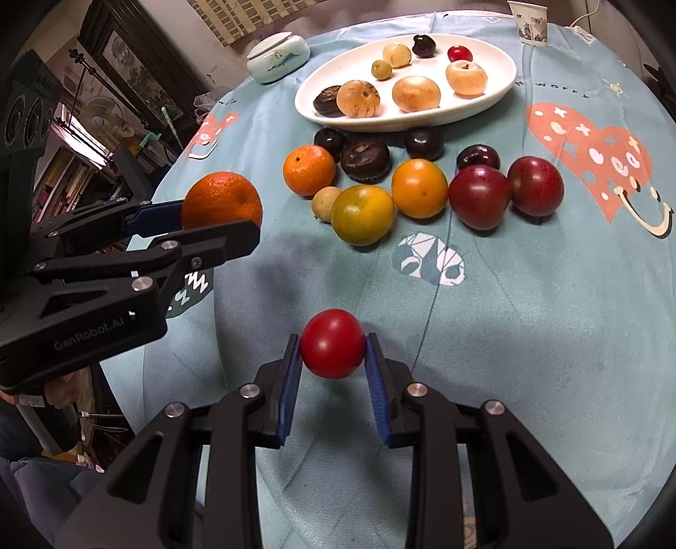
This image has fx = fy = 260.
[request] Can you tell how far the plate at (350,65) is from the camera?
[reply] 28.0 centimetres
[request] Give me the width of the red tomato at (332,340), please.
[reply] 3.0 centimetres
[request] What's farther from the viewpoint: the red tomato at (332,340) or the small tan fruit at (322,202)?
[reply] the small tan fruit
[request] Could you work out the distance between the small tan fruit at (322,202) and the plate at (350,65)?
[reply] 26.9 centimetres
